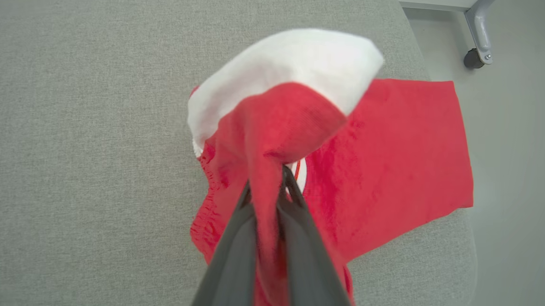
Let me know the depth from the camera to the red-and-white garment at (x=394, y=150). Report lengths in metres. 0.246
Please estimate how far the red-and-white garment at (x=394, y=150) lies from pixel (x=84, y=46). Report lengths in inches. 14.5
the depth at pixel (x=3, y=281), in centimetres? 19.4
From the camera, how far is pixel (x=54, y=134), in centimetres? 22.5
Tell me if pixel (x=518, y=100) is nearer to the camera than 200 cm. Yes
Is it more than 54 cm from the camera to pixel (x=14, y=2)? No
